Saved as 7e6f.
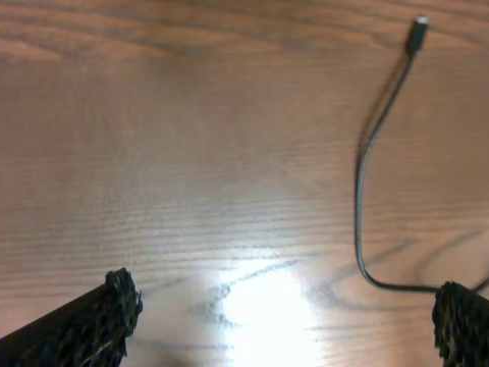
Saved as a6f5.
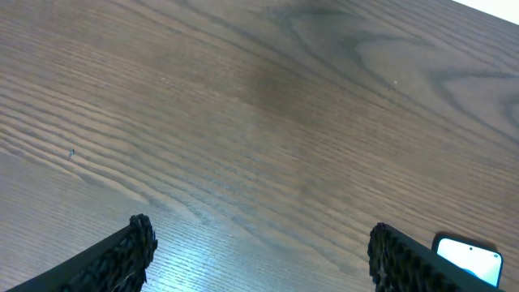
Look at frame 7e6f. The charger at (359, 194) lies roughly 219 mm from the fingertips.
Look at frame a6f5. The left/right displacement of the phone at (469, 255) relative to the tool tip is 228 mm to the right.
